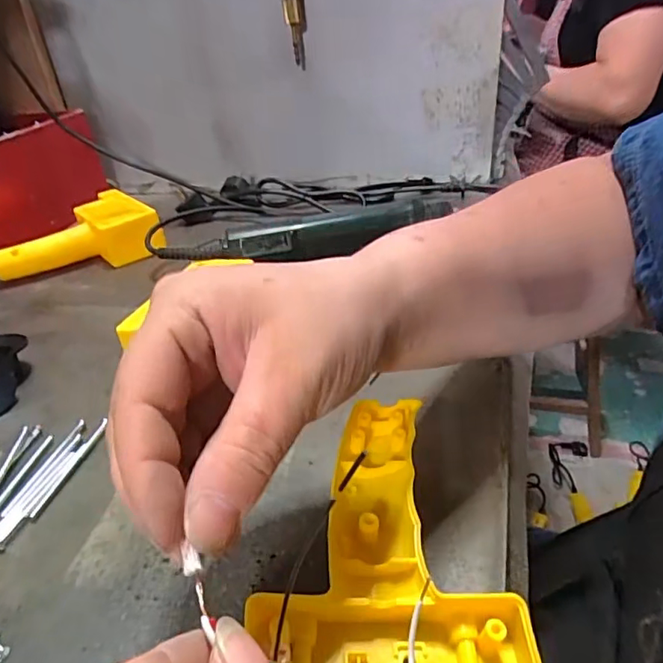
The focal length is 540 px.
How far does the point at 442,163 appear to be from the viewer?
0.660m

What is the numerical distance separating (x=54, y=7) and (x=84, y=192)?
0.245 meters

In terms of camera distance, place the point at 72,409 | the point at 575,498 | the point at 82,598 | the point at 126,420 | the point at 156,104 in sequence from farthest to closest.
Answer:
the point at 575,498 → the point at 156,104 → the point at 72,409 → the point at 82,598 → the point at 126,420

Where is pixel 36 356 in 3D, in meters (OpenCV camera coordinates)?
(-0.230, 0.020, 0.414)

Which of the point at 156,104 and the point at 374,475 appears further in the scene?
the point at 156,104

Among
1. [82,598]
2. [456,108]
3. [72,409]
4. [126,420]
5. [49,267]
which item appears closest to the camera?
[126,420]

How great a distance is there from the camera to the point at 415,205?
0.519m

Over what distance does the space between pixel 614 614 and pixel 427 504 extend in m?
0.089

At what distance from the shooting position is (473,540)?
0.233m

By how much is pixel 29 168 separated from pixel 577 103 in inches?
34.33

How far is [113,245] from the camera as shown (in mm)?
552

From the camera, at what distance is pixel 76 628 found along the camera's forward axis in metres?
0.215

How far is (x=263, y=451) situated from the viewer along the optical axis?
0.512 feet

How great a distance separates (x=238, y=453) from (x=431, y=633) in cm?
11.1

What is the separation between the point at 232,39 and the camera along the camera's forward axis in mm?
783

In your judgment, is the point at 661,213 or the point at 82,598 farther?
the point at 661,213

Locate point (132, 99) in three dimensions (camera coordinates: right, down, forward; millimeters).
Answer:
(-252, -292, 693)

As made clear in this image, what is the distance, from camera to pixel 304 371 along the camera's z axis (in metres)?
0.166

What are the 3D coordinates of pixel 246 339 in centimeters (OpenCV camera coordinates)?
(-2.7, 0.3, 17.0)

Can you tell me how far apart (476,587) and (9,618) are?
201 millimetres

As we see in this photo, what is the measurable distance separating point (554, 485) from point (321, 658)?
3.981 ft

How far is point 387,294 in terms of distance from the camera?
202 mm

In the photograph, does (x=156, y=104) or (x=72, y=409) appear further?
(x=156, y=104)
